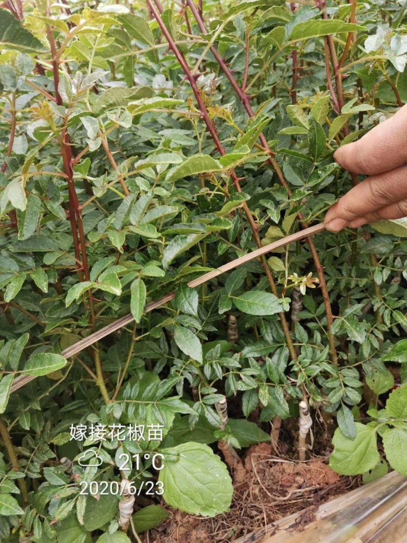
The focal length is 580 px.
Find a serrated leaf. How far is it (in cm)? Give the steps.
Pixel: (196, 480)
Opposite edges: (169, 449), (224, 512)
Apparent size = √((224 − 169)² + (512 − 449)²) = 84 px
Actual size ≈ 9.6 cm
Depth = focal length × actual size / apparent size = 580 × 9.6 / 84 = 66.3 cm
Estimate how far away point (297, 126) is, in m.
0.64
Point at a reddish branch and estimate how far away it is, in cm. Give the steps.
Pixel: (71, 181)
Opposite edges: (49, 30), (90, 308)
Apparent size = √((90 − 49)² + (308 − 30)²) = 281 px
Actual size ≈ 29.4 cm
Depth = focal length × actual size / apparent size = 580 × 29.4 / 281 = 60.7 cm
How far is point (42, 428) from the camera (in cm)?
72.5
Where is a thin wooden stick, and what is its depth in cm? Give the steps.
Pixel: (172, 296)
Opposite edges: (11, 386), (322, 223)
Apparent size = √((322 − 11)² + (386 − 223)²) = 351 px
Actual size ≈ 40.0 cm
Depth = focal length × actual size / apparent size = 580 × 40.0 / 351 = 66.1 cm
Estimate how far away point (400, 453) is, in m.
0.70
